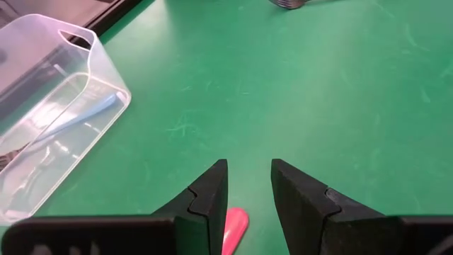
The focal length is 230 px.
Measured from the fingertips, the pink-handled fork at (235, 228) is 0.090 metres away.
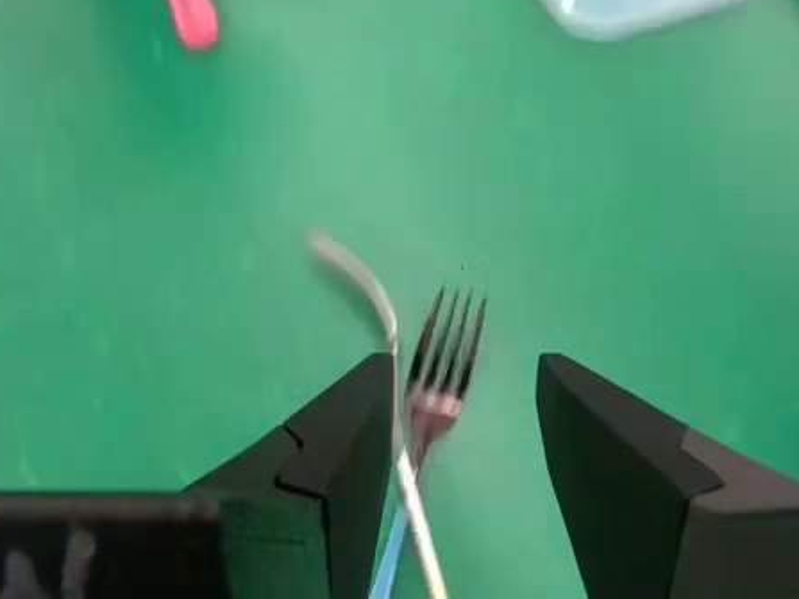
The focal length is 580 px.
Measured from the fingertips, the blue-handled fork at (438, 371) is 0.116 metres away.
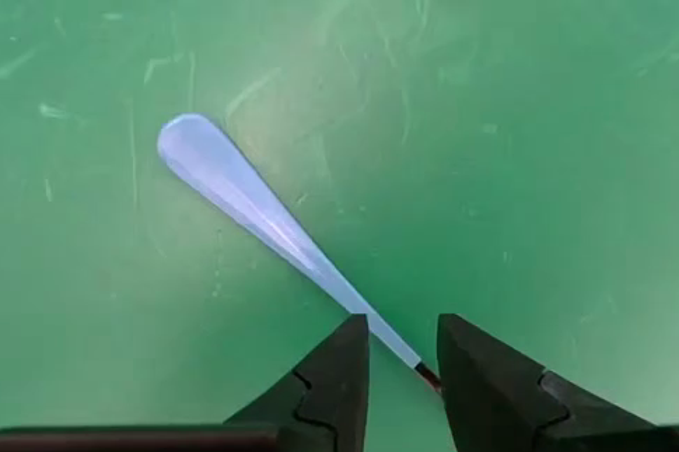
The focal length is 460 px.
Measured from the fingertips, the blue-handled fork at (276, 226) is 0.048 metres away.
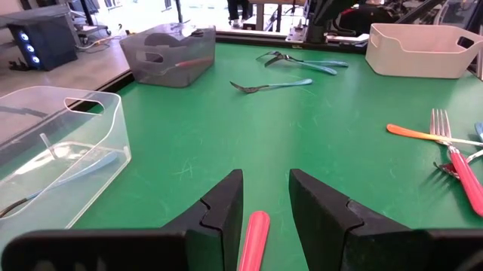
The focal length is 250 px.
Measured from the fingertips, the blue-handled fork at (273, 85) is 0.406 metres away.
